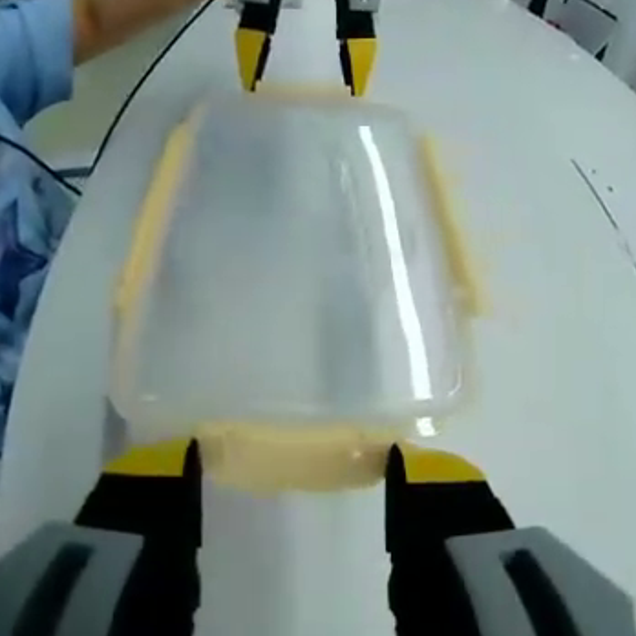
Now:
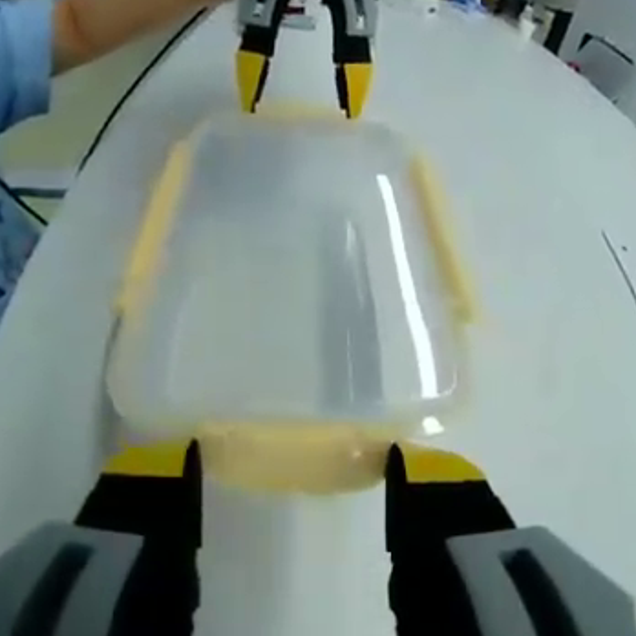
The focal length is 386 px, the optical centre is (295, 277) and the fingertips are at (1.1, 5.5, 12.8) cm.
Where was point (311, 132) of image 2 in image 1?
[313, 112]
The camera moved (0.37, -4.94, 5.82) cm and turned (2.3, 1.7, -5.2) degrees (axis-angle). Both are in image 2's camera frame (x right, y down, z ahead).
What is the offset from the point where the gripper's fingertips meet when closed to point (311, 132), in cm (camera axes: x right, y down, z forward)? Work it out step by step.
Match in image 1: (313, 112)
Lens distortion: too large to triangulate
Estimated depth: about 26.7 cm
Right of the camera: about 1.1 cm
Down from the camera: about -10.6 cm
From the fingertips = (right, down, depth) - fingertips = (1.1, -10.6, 26.7) - (1.1, 5.5, 12.8) = (0.0, -16.1, 13.9) cm
Between the fingers? no
